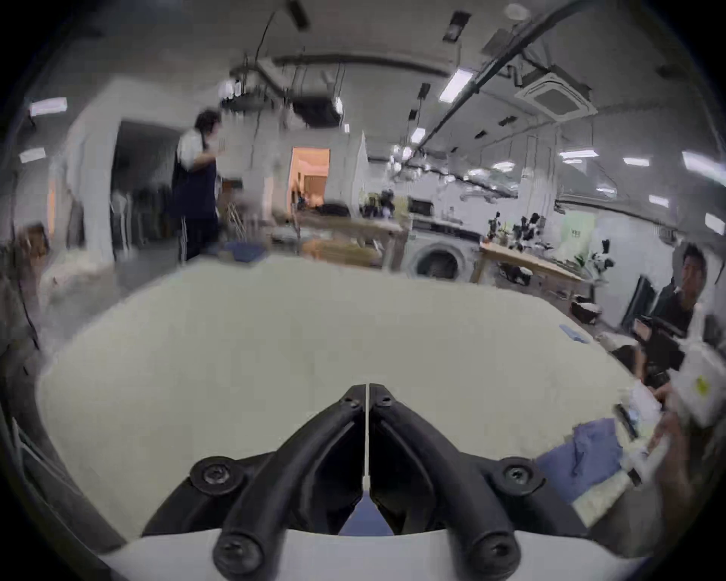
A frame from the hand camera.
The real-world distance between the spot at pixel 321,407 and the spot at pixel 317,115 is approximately 20.1 ft.
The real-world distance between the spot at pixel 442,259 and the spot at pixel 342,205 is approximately 2.9 ft.
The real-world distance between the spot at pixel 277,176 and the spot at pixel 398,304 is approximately 21.3 ft.
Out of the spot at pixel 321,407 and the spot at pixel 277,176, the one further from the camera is the spot at pixel 277,176.
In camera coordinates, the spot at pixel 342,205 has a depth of 5.3 ft.
